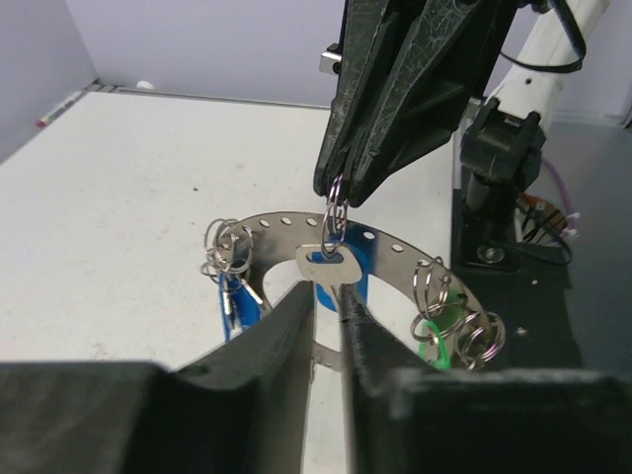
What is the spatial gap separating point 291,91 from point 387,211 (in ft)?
1.272

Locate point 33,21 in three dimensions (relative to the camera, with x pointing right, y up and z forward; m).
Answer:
(-0.487, 0.372, 0.764)

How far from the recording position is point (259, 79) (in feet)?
2.745

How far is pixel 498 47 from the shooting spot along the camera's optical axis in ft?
0.587

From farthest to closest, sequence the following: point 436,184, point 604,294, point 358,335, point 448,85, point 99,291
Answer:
point 436,184 > point 99,291 > point 604,294 > point 448,85 > point 358,335

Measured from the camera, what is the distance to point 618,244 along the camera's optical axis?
509 millimetres

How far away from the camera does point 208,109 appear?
0.789m

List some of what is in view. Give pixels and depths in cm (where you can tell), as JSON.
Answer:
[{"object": "keyring", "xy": [389, 252]}, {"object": "blue-tag key", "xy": [330, 264], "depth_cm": 16.2}]

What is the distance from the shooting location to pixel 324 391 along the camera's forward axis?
0.407 meters

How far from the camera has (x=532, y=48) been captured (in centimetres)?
41.7

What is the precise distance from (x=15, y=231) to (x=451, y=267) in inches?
22.60

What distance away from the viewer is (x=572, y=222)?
0.536m

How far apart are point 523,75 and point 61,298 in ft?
1.858

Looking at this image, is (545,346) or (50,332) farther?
(50,332)

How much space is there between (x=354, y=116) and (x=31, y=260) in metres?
0.553

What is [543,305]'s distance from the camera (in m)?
0.453

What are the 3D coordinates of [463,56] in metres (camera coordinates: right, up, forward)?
(0.058, 0.070, 0.163)

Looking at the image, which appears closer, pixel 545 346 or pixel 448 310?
pixel 448 310
